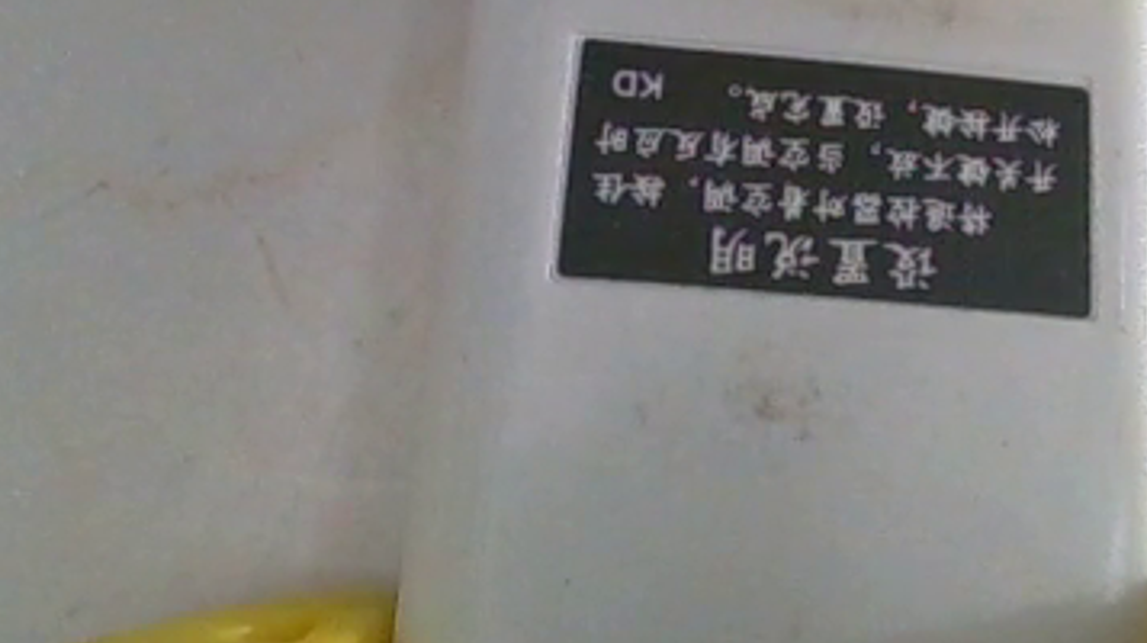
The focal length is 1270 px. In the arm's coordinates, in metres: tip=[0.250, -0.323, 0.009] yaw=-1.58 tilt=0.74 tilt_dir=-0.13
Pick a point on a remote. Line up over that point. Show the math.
Remote: at (801, 435)
Spot straight below the gripper: (762, 610)
Offset right in the image ~ 0.001 m
Offset up in the image ~ 0.012 m
Image right, in the arm's axes = (cos(yaw), sin(yaw)) = (cos(-1.58), sin(-1.58)) = (-0.009, -1.000)
Image up, in the arm's axes = (-sin(yaw), cos(yaw)) = (1.000, -0.009)
Move = offset right * image right + offset up * image up = 0.001 * (-0.009, -1.000) + 0.012 * (1.000, -0.009) = (0.012, -0.001) m
New position = tip + move = (0.250, -0.323) + (0.012, -0.001) = (0.262, -0.324) m
Distance to move = sqrt(0.012**2 + (-0.001)**2) = 0.012 m
Already lined up (within 0.02 m)? 0.012 < 0.02, so yes
